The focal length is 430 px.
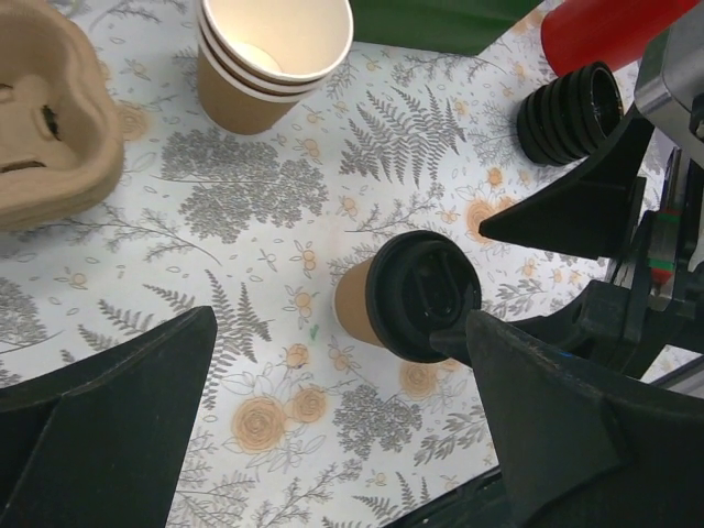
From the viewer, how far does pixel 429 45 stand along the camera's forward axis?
43.1 centimetres

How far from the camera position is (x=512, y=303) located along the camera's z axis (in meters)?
0.448

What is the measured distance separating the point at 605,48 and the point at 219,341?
0.520 meters

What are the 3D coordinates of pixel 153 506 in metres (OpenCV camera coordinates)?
(-0.046, 0.058, 0.104)

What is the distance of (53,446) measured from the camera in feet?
0.224

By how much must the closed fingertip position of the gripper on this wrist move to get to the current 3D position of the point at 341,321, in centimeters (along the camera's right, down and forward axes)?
(0.0, 2.5, 19.8)

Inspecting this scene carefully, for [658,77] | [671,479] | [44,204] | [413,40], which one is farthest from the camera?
[413,40]

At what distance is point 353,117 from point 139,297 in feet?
0.777

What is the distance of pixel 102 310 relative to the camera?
0.284 m

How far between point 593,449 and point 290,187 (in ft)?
1.014

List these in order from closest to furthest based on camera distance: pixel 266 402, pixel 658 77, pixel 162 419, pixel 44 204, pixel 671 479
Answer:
pixel 671 479 < pixel 162 419 < pixel 658 77 < pixel 44 204 < pixel 266 402

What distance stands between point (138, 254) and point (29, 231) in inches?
2.55

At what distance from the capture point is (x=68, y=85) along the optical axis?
0.720ft

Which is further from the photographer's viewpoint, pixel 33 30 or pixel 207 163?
pixel 207 163

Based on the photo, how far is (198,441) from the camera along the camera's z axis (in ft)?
0.982

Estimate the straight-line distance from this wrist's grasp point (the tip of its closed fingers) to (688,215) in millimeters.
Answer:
135

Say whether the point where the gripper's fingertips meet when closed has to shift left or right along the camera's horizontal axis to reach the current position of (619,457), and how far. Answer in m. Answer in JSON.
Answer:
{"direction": "right", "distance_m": 0.045}

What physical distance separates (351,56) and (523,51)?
0.242m

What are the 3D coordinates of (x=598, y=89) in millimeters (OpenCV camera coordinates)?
(268, -187, 446)

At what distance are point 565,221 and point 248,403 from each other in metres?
0.246

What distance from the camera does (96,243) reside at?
0.942 feet

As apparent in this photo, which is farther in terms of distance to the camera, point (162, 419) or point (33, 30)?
point (33, 30)

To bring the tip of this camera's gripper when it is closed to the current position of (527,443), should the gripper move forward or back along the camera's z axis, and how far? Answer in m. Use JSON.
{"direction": "back", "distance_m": 0.048}

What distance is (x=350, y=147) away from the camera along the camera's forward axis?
15.16 inches

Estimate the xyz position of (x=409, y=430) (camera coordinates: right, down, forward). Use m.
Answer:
(0.058, 0.142, 0.375)

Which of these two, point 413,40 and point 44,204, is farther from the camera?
point 413,40

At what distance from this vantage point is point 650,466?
0.200 ft
